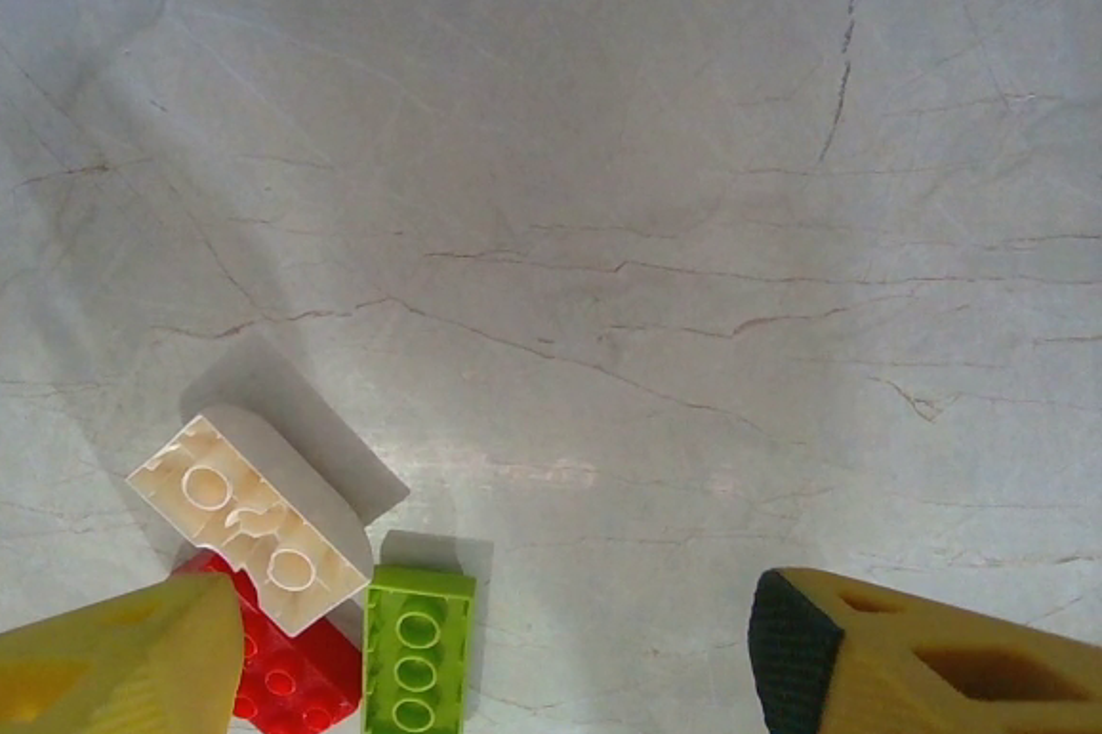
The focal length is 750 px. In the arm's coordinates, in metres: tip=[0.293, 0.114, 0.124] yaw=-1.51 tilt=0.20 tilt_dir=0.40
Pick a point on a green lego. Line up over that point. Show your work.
Green lego: pixel (414, 656)
Going straight down, the gripper lands at: (521, 348)
Offset right in the picture ~ -0.032 m
Offset up in the picture ~ -0.093 m
Picture right, in the arm's axes = (cos(yaw), sin(yaw)) = (cos(-1.51), sin(-1.51)) = (0.061, -0.998)
Picture up, in the arm's axes = (-sin(yaw), cos(yaw)) = (0.998, 0.061)
Move = offset right * picture right + offset up * picture up = -0.032 * (0.061, -0.998) + (-0.093) * (0.998, 0.061) = (-0.095, 0.026) m
New position = tip + move = (0.293, 0.114) + (-0.095, 0.026) = (0.198, 0.140) m
Length of the move = sqrt((-0.095)**2 + 0.026**2) = 0.098 m
Lined up already (within 0.02 m)? 0.098 >= 0.02, so no
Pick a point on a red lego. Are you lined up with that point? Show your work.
Red lego: pixel (288, 677)
Going straight down, the gripper lands at: (521, 348)
Offset right in the picture ~ -0.067 m
Offset up in the picture ~ -0.094 m
Picture right, in the arm's axes = (cos(yaw), sin(yaw)) = (cos(-1.51), sin(-1.51)) = (0.061, -0.998)
Picture up, in the arm's axes = (-sin(yaw), cos(yaw)) = (0.998, 0.061)
Move = offset right * picture right + offset up * picture up = -0.067 * (0.061, -0.998) + (-0.094) * (0.998, 0.061) = (-0.098, 0.061) m
New position = tip + move = (0.293, 0.114) + (-0.098, 0.061) = (0.195, 0.175) m
Length of the move = sqrt((-0.098)**2 + 0.061**2) = 0.115 m
Lined up (within 0.02 m)? 0.115 >= 0.02, so no
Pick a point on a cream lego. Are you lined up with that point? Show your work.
Cream lego: pixel (256, 519)
Going straight down, the gripper lands at: (521, 348)
Offset right in the picture ~ -0.071 m
Offset up in the picture ~ -0.044 m
Picture right, in the arm's axes = (cos(yaw), sin(yaw)) = (cos(-1.51), sin(-1.51)) = (0.061, -0.998)
Picture up, in the arm's axes = (-sin(yaw), cos(yaw)) = (0.998, 0.061)
Move = offset right * picture right + offset up * picture up = -0.071 * (0.061, -0.998) + (-0.044) * (0.998, 0.061) = (-0.048, 0.068) m
New position = tip + move = (0.293, 0.114) + (-0.048, 0.068) = (0.245, 0.182) m
Length of the move = sqrt((-0.048)**2 + 0.068**2) = 0.083 m
Lined up (within 0.02 m)? 0.083 >= 0.02, so no
